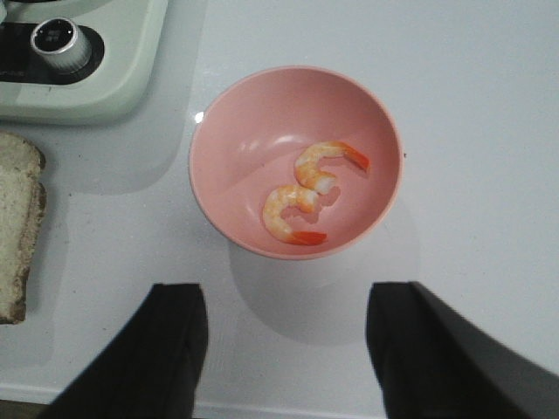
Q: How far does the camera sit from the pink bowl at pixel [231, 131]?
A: roughly 30.6 cm
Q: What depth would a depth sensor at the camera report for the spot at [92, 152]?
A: roughly 35.2 cm
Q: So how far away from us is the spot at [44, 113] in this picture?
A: roughly 30.7 cm
